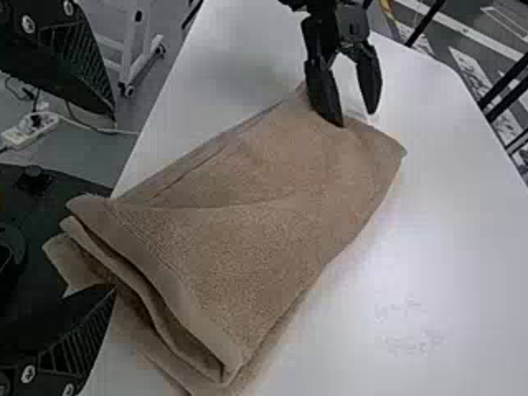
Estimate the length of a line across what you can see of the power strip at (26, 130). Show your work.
True size: about 18.8 cm
Edges: (5, 145), (51, 114)
Apparent size = sqrt((51 - 5)^2 + (145 - 114)^2) = 55 px
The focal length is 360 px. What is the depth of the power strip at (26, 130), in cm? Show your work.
Distance from the camera = focal length * true size / apparent size = 360 * 18.8 / 55 = 123.1 cm
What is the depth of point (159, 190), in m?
0.305
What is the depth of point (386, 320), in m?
0.320
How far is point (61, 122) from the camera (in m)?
1.347
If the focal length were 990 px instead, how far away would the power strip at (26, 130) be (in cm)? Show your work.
Distance from the camera = focal length * true size / apparent size = 990 * 18.8 / 55 = 338.4 cm
